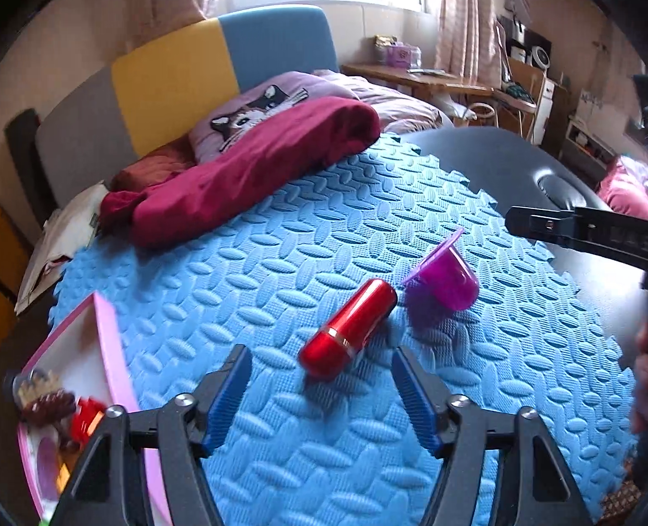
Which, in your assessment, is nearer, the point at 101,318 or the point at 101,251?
the point at 101,318

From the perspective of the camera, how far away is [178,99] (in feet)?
1.909

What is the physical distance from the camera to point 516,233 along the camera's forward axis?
5.12 inches

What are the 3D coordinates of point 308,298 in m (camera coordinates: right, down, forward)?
(-0.011, 0.025, 0.182)

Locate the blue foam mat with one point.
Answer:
(280, 255)

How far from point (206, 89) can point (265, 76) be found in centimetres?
19.2

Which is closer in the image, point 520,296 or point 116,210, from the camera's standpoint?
point 520,296

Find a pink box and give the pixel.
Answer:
[107, 344]

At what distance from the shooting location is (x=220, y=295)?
0.619 feet

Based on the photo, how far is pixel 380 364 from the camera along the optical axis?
14.7cm

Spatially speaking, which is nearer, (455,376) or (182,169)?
(455,376)

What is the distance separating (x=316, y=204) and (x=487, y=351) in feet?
0.648

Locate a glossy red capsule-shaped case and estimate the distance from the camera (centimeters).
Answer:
(349, 324), 13.9 centimeters

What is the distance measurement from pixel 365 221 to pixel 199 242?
15.9 cm

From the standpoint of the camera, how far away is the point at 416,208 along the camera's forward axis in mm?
239

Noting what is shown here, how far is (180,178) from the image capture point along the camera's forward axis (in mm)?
264

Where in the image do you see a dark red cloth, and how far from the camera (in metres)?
(247, 176), 0.240 metres

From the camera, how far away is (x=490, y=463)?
0.308 feet

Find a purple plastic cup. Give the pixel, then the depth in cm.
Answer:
(446, 276), 14.7 cm

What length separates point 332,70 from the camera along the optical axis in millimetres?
739

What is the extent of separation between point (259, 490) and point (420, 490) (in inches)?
3.58

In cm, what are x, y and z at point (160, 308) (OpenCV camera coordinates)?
(-13.8, 3.6, 18.4)
